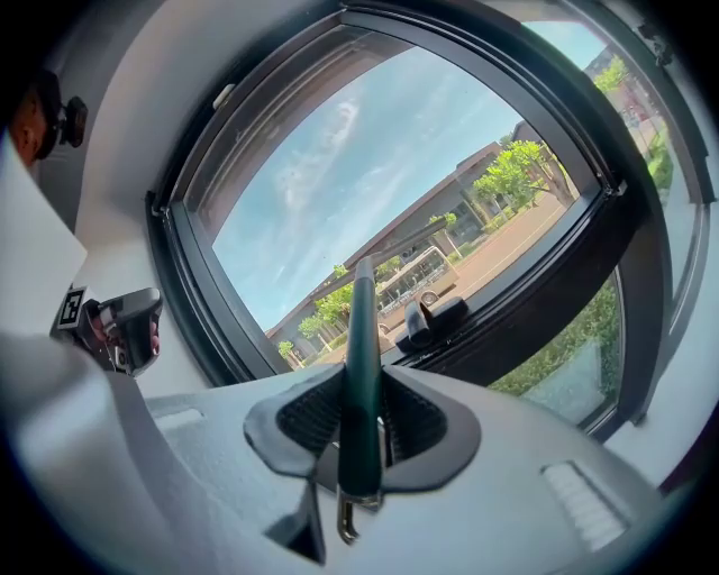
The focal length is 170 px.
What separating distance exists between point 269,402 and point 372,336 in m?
0.074

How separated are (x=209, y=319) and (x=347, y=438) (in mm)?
438

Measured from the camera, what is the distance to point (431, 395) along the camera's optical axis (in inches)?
2.50

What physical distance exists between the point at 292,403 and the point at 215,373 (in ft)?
1.394

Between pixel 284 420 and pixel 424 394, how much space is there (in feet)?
0.192

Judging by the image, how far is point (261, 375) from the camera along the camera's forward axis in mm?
345

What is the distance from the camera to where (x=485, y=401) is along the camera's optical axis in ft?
0.174

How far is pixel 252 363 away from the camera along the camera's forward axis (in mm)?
346

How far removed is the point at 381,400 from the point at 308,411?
4.5 cm

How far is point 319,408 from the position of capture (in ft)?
0.238

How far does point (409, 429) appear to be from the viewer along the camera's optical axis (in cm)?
7.0

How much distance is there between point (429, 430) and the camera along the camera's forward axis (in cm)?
5.7

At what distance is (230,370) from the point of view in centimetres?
30.5

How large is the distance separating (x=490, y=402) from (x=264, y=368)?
1.506ft

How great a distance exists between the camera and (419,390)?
0.229 ft

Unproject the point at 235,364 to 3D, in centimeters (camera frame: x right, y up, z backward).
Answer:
(-29.6, -18.2, -31.7)

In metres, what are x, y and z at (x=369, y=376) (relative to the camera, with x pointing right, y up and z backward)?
(0.003, -0.055, -0.096)

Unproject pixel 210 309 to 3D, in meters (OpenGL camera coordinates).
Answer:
(-0.375, -0.058, -0.331)
